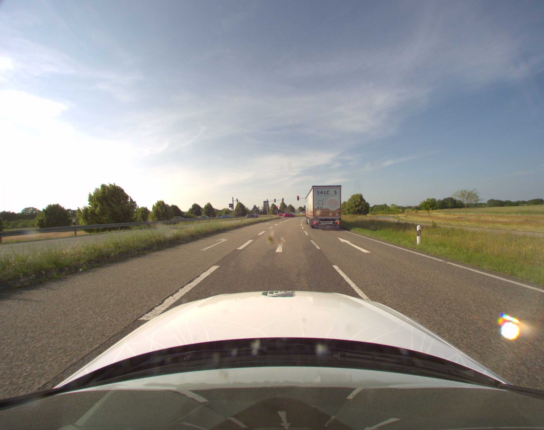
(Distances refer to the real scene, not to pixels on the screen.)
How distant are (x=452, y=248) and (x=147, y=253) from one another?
12608 millimetres

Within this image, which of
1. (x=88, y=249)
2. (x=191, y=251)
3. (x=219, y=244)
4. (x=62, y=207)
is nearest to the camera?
(x=88, y=249)

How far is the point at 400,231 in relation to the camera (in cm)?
1733

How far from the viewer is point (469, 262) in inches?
239

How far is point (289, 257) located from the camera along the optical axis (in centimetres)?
719

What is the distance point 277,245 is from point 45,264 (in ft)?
25.0

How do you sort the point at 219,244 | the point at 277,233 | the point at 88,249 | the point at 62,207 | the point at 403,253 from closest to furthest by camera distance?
the point at 88,249
the point at 403,253
the point at 219,244
the point at 277,233
the point at 62,207

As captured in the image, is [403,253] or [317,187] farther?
[317,187]

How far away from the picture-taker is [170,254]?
25.9 ft

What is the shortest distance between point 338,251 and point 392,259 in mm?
1955

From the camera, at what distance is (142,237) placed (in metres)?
9.39

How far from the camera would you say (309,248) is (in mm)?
8961

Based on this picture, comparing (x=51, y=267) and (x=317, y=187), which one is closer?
(x=51, y=267)

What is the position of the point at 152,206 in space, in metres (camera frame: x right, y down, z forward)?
(-24.47, -1.49, 40.52)

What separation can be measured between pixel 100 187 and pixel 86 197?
1.71 metres

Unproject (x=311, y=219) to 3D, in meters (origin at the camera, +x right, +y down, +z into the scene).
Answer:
(3.63, 0.59, 20.51)

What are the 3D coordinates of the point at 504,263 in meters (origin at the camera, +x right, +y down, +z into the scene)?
(6.49, 1.39, 5.78)

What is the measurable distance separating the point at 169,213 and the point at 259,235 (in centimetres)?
3283

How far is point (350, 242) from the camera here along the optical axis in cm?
1063

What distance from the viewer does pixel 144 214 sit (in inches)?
2382

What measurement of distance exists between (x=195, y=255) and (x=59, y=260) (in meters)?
3.60

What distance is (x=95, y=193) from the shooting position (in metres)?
22.6

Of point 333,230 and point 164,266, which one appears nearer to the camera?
point 164,266
